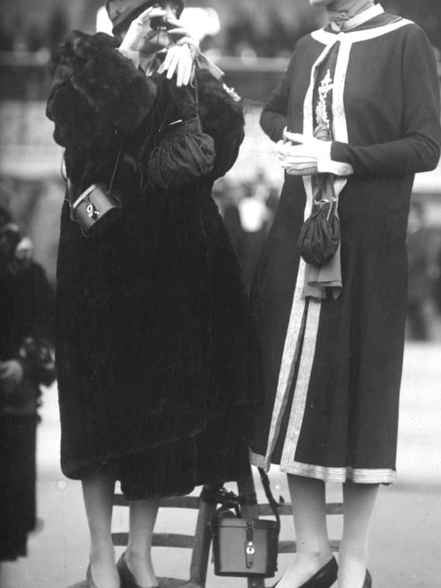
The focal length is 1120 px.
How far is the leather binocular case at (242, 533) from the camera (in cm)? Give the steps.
Edge pixels: (261, 469), (257, 578)
Real span ~ 32.0 cm
Span in the image = sqrt((261 - 257)**2 + (578 - 469)**2) = 109 px
Distance from the camera = focal length * real span / span in the image = 1120 * 32.0 / 109 = 328.8 cm
